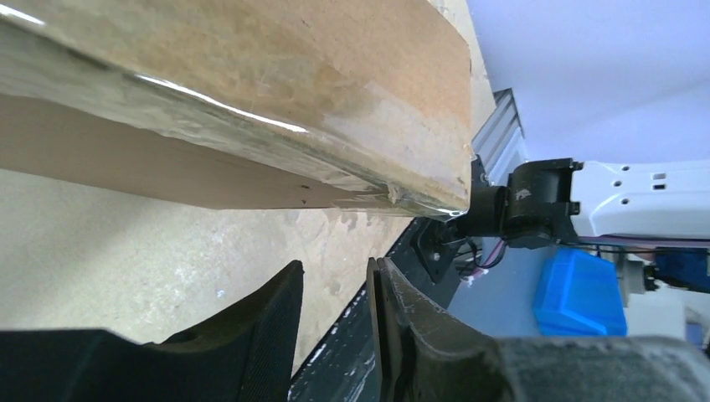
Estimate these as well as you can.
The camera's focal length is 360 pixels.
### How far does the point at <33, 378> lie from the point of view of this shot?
Roughly 0.032 metres.

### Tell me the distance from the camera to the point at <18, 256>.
Roughly 0.172 metres.

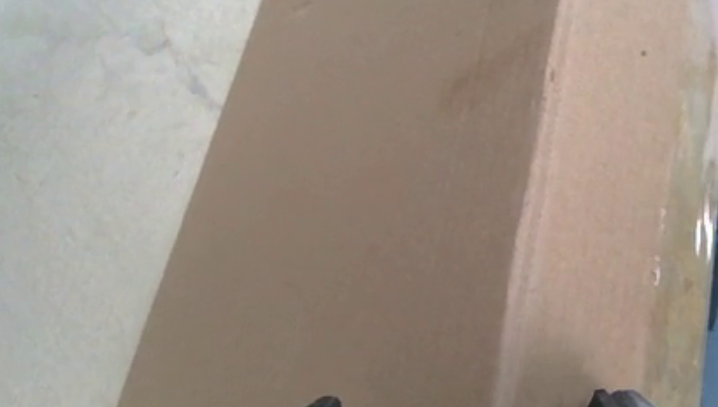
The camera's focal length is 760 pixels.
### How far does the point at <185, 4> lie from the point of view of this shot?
Roughly 0.324 metres.

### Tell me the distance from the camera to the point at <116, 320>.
Roughly 0.283 metres.

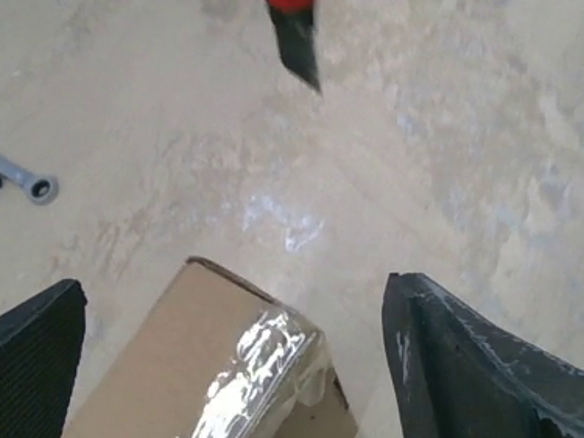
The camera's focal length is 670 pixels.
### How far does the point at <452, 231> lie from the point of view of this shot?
Roughly 0.448 metres.

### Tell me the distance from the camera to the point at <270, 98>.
Roughly 0.528 metres.

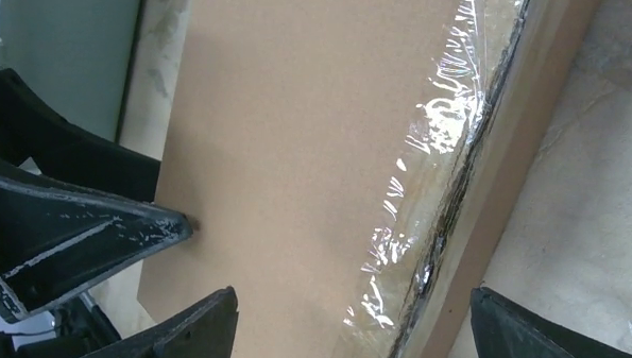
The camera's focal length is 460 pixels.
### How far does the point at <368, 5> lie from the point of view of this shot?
Roughly 0.168 metres.

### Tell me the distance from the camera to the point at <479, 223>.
Roughly 0.159 metres.

